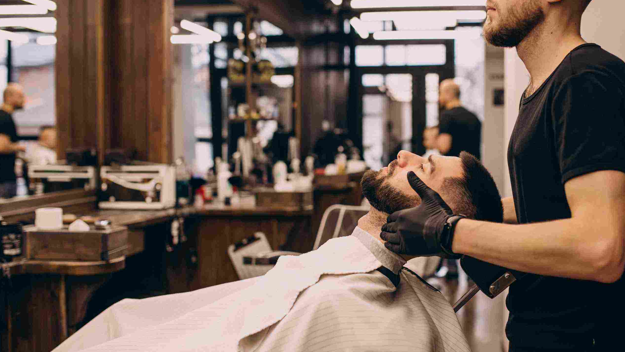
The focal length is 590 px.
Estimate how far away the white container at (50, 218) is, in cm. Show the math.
Opposite edges: (35, 218), (63, 218)
True size ≈ 11.6 cm
Apparent size = 63 - 35 = 28 px
Depth = focal length · true size / apparent size = 590 · 11.6 / 28 = 244.4 cm
